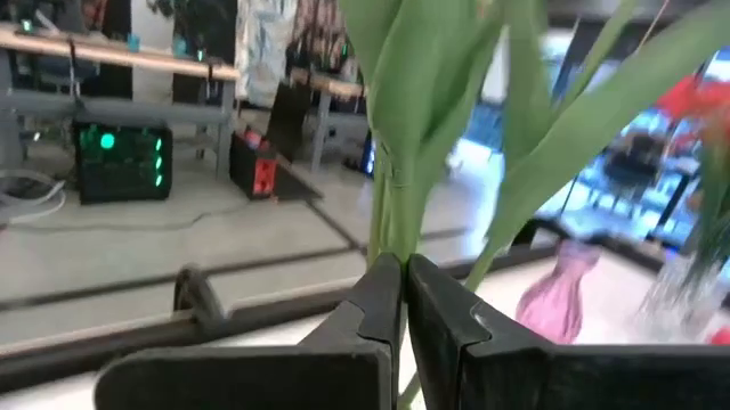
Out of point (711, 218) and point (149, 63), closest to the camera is point (711, 218).
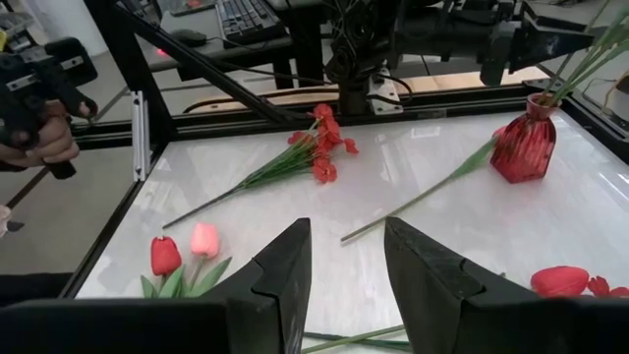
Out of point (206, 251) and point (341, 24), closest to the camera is point (206, 251).
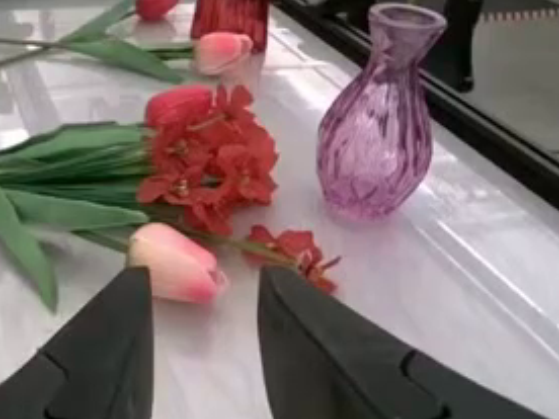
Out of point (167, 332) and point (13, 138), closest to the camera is point (167, 332).
